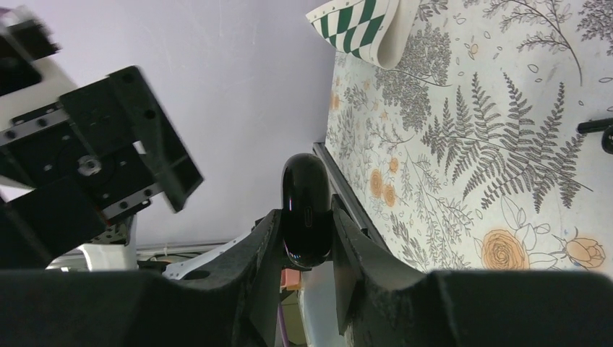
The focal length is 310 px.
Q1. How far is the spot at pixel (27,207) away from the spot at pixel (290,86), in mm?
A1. 549 mm.

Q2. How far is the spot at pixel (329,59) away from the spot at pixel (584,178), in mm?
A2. 583 mm.

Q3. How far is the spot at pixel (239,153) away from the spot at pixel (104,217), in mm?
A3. 512 mm.

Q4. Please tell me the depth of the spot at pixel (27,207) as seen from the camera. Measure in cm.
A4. 21.6 cm.

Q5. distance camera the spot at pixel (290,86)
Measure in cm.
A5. 69.3 cm.

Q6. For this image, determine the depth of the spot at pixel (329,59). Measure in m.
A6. 0.681 m.

